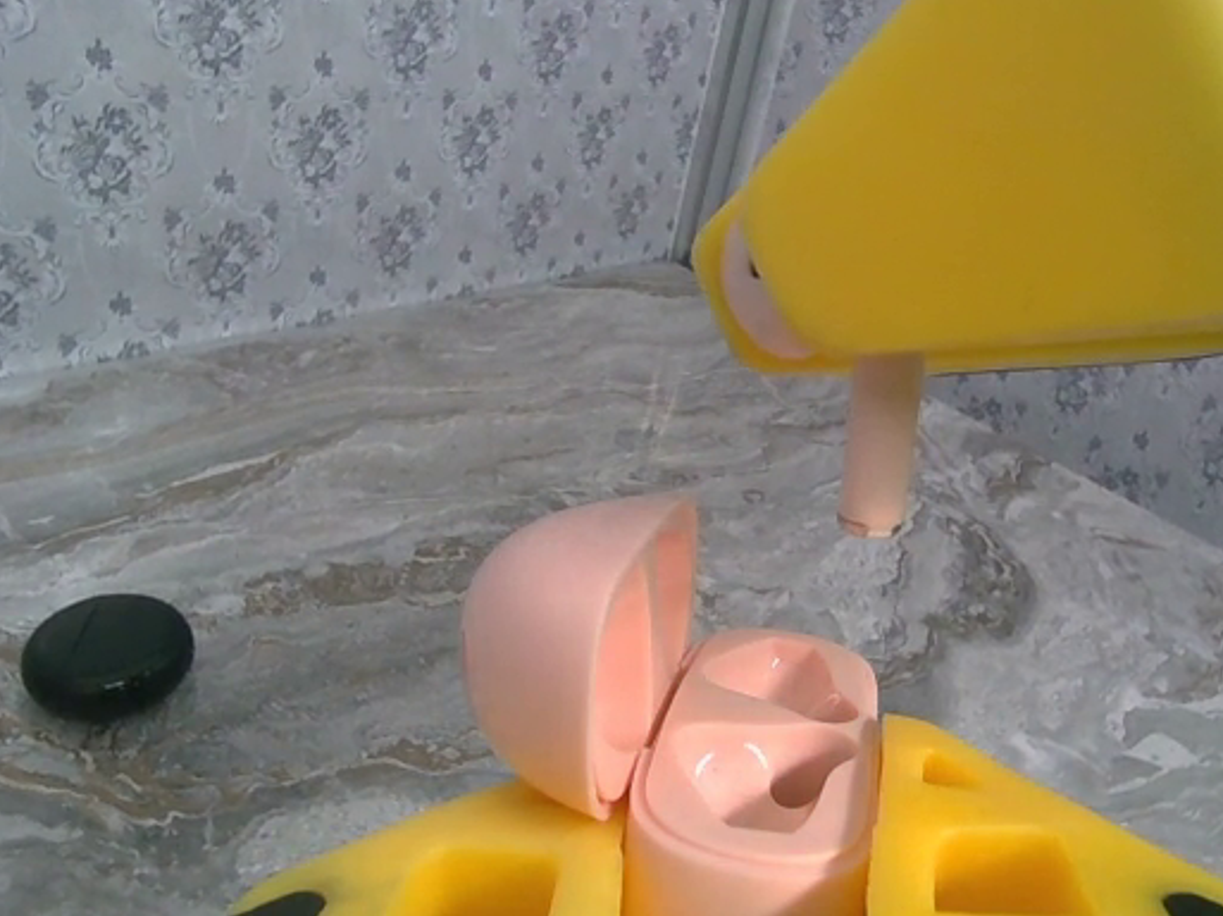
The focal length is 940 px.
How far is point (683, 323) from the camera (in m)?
0.714
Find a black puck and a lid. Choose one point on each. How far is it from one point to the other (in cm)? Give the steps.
Black puck: at (108, 657), depth ≈ 30.7 cm
Lid: at (575, 616), depth ≈ 7.1 cm
Gap across the image ≈ 19.7 cm
Depth gap = 30.7 − 7.1 = 23.6 cm
Distance = √(gap across the image² + depth gap²) = √(19.7² + 23.6²) = 30.7 cm
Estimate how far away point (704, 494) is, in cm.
51.4
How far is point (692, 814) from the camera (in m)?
0.071
